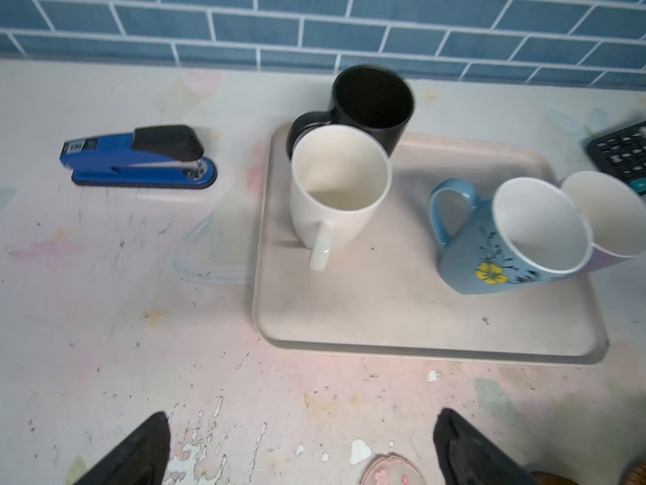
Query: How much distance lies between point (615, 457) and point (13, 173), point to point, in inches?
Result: 28
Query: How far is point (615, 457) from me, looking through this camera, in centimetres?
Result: 28
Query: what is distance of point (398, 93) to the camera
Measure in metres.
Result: 0.30
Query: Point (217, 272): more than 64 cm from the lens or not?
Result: No.
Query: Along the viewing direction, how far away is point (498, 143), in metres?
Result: 0.43
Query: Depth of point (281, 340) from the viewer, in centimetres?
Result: 26
